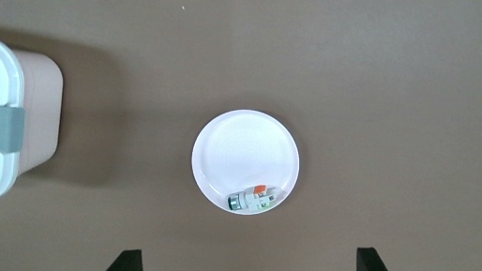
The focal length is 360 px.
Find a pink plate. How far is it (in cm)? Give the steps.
Location: (244, 142)
Edges: (191, 162), (299, 162)
Apparent span = 299 − 191 = 108 px
Actual span ≈ 18.6 cm
Depth = focal length × actual span / apparent span = 360 × 18.6 / 108 = 62.0 cm
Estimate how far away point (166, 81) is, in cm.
62.5
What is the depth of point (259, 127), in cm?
62.1
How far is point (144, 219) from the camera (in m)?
0.666
